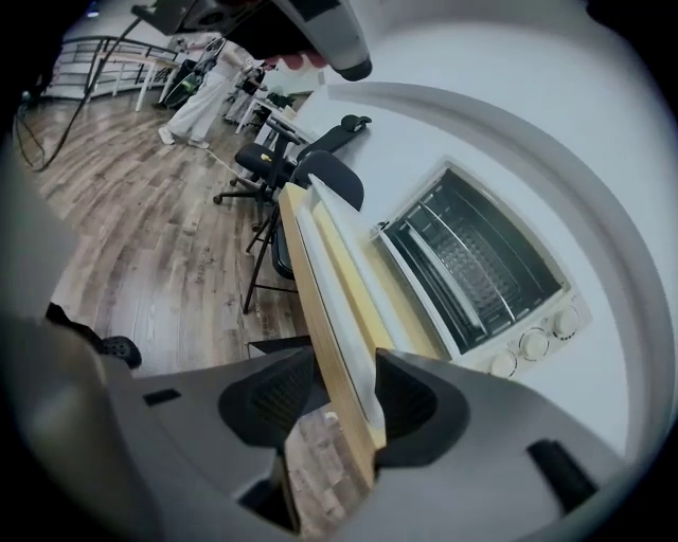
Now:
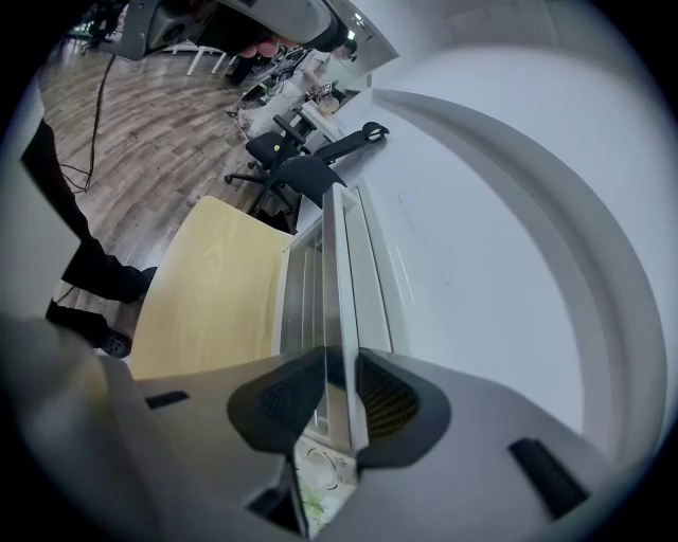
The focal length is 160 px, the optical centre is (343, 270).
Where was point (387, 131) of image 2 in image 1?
[368, 120]
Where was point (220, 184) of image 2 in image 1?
[212, 207]
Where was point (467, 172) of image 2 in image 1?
[461, 143]
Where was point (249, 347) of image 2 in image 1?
[411, 319]
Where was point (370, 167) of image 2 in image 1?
[363, 157]
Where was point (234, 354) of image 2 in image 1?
[409, 328]
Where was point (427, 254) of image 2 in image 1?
hidden
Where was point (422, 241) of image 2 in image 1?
hidden
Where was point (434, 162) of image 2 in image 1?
[428, 140]
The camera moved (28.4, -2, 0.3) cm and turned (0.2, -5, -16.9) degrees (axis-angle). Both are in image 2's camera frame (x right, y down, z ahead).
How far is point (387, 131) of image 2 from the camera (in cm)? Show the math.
In image 1: (368, 120)
Lens distortion: too large to triangulate
Depth ≈ 89.6 cm
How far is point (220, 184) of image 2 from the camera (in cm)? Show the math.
In image 1: (212, 207)
Lens distortion: too large to triangulate
Depth ≈ 102.2 cm
